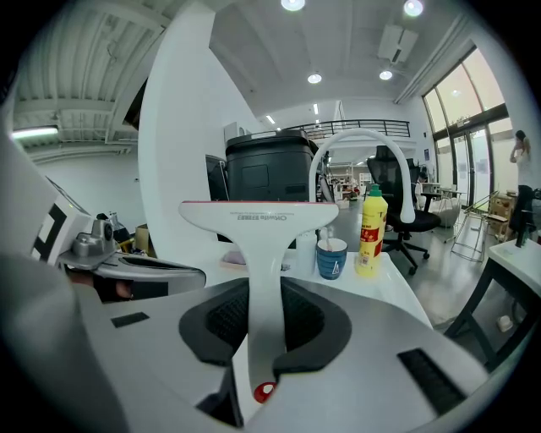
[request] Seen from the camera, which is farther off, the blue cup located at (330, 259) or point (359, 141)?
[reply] point (359, 141)
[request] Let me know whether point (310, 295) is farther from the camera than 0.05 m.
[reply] yes
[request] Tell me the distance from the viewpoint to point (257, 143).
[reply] 0.636 m
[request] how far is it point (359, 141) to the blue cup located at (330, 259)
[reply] 5.783 m
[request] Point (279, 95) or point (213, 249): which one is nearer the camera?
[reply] point (213, 249)
